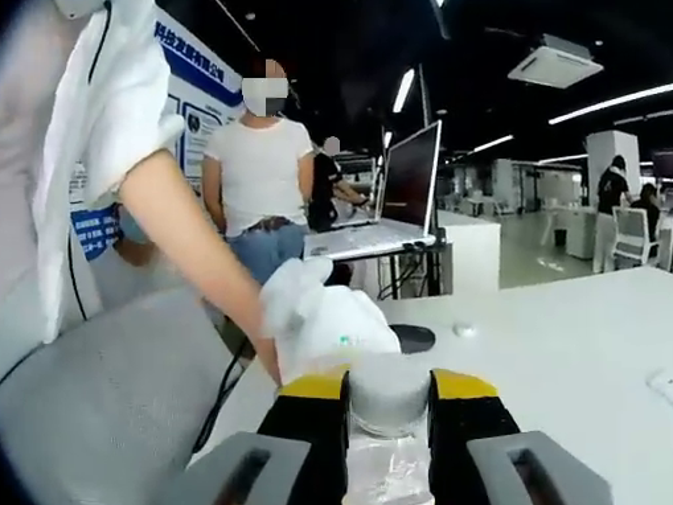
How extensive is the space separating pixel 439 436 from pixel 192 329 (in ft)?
1.262

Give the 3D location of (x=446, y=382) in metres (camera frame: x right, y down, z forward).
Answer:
(0.040, 0.050, 0.091)

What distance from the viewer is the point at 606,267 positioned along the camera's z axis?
1.954m

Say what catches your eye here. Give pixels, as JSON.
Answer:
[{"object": "small bottle", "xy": [388, 479]}]

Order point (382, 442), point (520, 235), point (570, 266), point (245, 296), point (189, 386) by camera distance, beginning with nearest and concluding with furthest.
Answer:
point (382, 442), point (245, 296), point (189, 386), point (570, 266), point (520, 235)

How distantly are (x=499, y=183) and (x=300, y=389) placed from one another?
5315 millimetres

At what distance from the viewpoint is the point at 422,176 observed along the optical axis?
0.553m

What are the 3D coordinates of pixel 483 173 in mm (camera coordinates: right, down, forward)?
(2664, -1472, 4479)

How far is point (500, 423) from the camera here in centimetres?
5.9

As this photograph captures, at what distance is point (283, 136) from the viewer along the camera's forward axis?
1.001m

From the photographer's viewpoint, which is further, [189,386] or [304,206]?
[304,206]

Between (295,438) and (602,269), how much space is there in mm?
3606

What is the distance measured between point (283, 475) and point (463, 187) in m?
5.286

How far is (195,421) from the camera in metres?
0.275

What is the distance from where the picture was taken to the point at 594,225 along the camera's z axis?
2.558m

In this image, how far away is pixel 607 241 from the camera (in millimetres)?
1906

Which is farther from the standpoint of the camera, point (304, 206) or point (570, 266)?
point (570, 266)

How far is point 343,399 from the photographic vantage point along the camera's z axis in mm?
85
